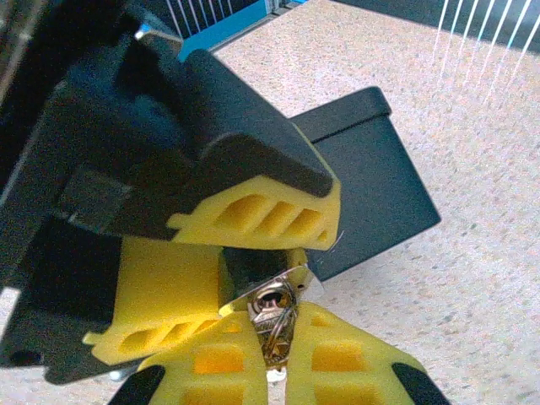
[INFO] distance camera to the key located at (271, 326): 0.08 meters
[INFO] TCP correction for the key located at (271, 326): 0.00 meters left and 0.01 meters up
